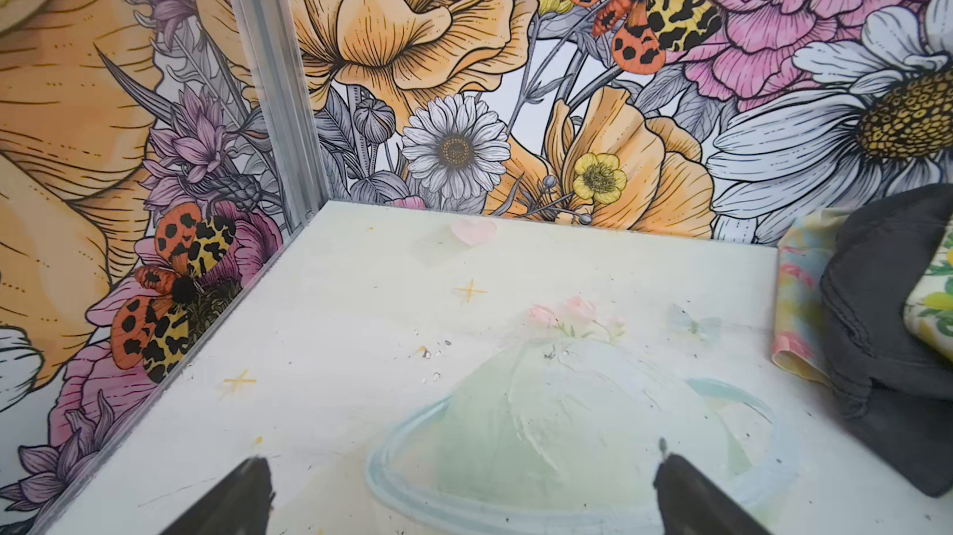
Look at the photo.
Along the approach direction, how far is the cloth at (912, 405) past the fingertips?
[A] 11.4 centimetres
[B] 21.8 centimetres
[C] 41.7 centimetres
A
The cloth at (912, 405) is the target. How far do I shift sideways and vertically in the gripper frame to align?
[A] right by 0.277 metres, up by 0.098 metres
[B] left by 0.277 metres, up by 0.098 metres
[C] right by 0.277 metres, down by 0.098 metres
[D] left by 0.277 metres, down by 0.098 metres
C
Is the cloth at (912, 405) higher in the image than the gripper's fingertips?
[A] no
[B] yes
B
